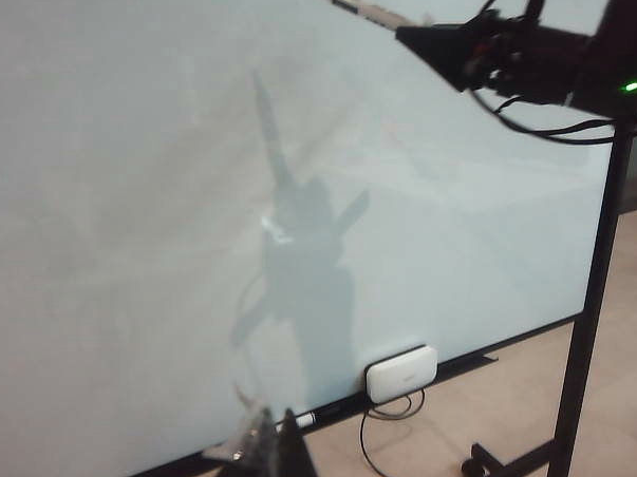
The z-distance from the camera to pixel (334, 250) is 65.5cm.
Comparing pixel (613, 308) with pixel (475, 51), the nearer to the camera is pixel (475, 51).
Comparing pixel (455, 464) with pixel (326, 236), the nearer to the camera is pixel (326, 236).
